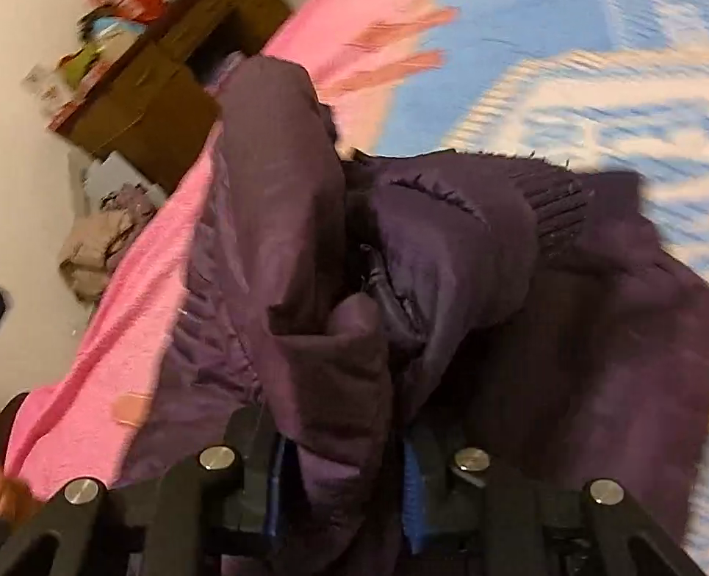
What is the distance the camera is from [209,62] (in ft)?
5.482

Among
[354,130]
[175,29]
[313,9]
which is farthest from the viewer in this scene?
[175,29]

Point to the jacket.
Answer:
[483,279]

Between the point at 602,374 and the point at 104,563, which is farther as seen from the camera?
the point at 602,374

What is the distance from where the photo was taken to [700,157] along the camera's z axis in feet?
0.775

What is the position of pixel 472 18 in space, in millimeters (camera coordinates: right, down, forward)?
(154, -336, 487)

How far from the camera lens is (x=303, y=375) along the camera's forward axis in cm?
8.3

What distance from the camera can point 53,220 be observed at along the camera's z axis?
149.2 cm

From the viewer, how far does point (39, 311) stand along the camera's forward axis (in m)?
1.470

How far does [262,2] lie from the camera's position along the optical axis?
167.2 centimetres

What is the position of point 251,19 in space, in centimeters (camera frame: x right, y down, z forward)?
(-43.0, -112.2, 163.8)

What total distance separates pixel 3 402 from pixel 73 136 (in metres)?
1.098

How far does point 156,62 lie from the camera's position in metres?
1.336

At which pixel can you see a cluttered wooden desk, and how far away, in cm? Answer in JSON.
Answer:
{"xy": [157, 59], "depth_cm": 133.6}

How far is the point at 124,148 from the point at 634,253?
5.494 feet

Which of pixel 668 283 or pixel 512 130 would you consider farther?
pixel 512 130

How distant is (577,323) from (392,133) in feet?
0.992

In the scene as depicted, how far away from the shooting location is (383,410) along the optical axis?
0.093 meters

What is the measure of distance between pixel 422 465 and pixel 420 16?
25.34 inches
